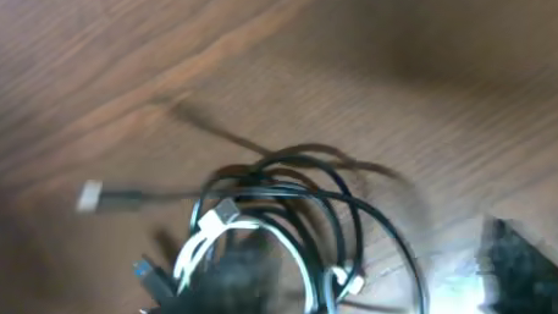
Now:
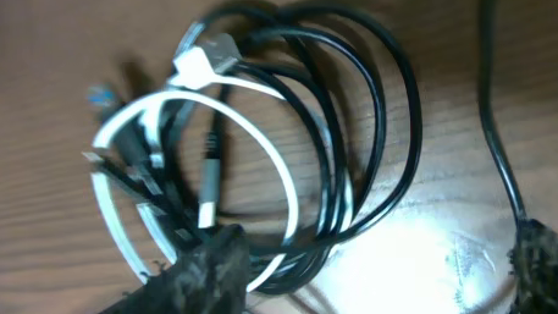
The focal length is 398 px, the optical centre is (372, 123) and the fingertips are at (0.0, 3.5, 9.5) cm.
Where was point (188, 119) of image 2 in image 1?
[212, 256]
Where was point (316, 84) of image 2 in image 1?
[292, 211]
